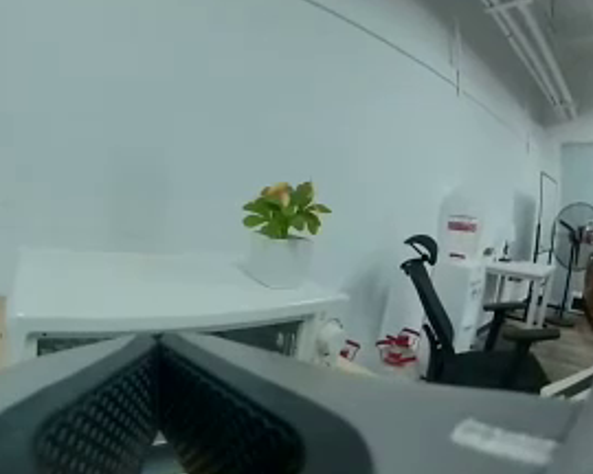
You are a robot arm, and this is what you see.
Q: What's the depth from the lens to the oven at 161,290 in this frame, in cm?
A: 35.5 cm
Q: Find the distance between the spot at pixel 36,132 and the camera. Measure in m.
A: 0.750 m
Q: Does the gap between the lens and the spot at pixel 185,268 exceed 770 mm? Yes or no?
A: no
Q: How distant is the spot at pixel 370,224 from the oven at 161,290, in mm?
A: 1670 mm
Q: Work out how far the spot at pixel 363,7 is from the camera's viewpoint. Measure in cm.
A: 175.2 cm
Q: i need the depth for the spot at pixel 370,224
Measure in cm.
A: 193.0 cm
